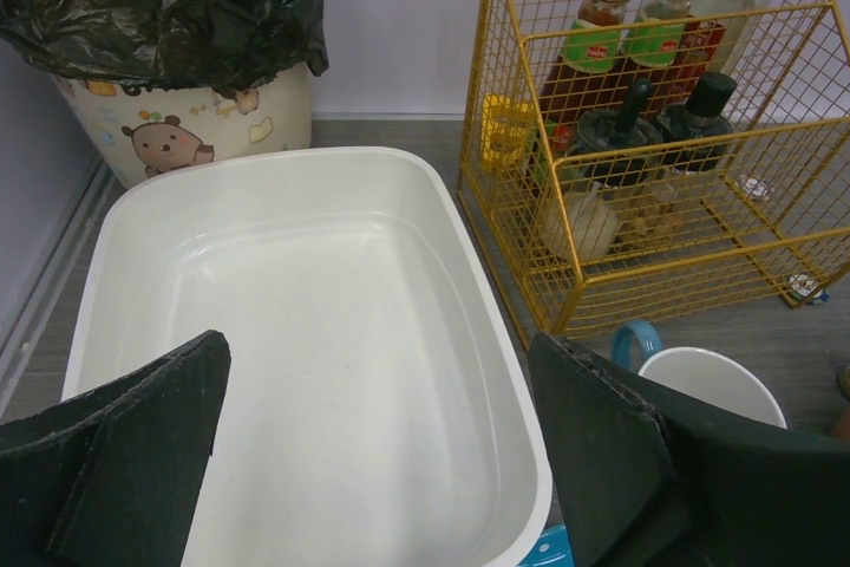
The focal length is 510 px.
Which half of the photo could be discarded by mistake without losing the bottle cap near column 714, row 89, right or left?
left

Suppose the image were accidentally flipped top-to-bottom. On which side of centre would the bottle cap near column 714, row 89 then be, left or right?
right

